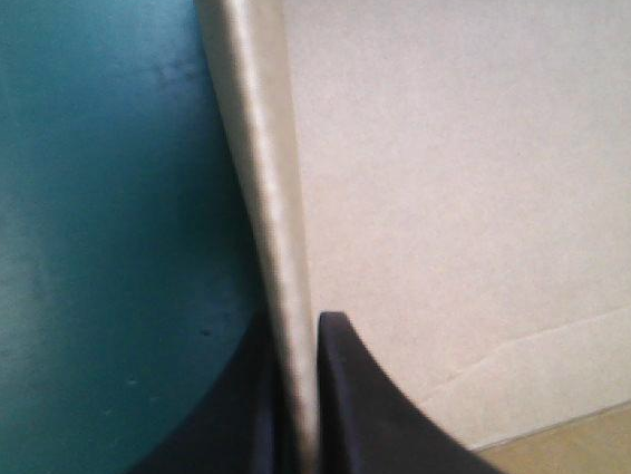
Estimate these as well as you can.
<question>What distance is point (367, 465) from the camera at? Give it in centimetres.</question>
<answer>~6.7 cm</answer>
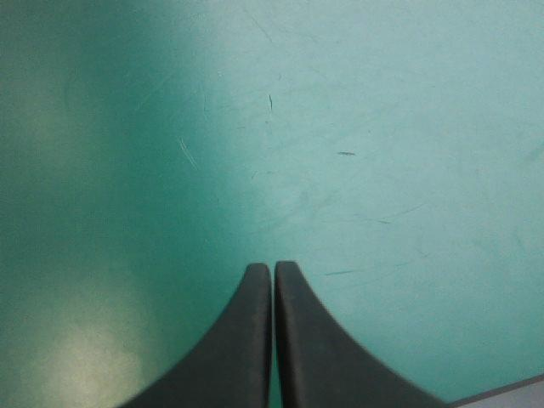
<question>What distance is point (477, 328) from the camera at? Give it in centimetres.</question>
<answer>~20.2 cm</answer>
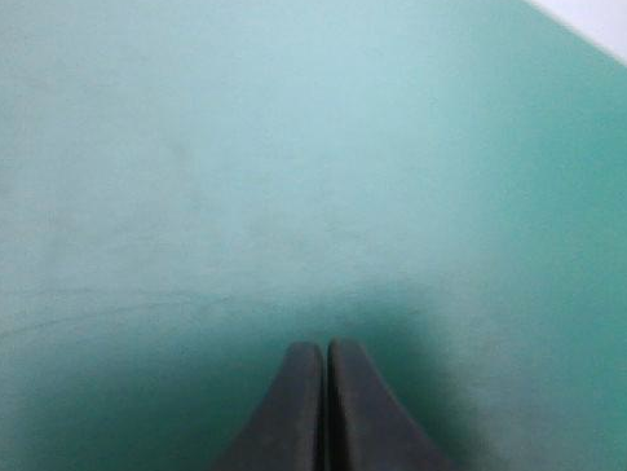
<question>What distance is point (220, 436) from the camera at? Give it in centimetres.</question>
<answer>~31.3 cm</answer>
